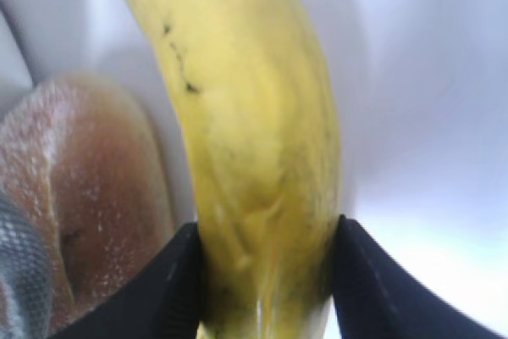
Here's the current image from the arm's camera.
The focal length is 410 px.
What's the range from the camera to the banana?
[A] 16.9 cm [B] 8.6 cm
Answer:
[B] 8.6 cm
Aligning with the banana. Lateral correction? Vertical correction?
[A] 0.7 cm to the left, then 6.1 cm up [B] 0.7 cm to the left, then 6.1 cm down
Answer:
[A] 0.7 cm to the left, then 6.1 cm up
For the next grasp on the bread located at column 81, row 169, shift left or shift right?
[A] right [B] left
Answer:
[B] left
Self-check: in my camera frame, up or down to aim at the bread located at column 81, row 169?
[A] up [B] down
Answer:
[A] up
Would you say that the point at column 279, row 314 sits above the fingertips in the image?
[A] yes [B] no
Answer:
[B] no
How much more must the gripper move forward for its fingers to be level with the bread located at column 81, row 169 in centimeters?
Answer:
1.7 cm
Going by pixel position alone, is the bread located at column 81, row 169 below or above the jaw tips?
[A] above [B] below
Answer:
[A] above
